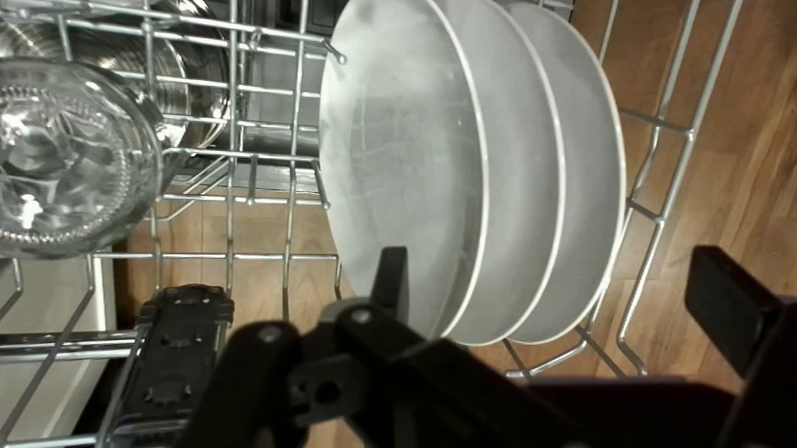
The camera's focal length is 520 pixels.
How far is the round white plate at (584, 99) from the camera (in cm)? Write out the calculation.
Real size ≈ 15.1 cm
Edges: (566, 22), (567, 331)
Apparent size = sqrt((567 - 566)^2 + (331 - 22)^2) = 309 px
Distance from the camera = focal length * real size / apparent size = 520 * 15.1 / 309 = 25.4 cm
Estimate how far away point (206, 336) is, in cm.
34.2
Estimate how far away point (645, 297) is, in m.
1.340
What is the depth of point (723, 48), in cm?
27.1
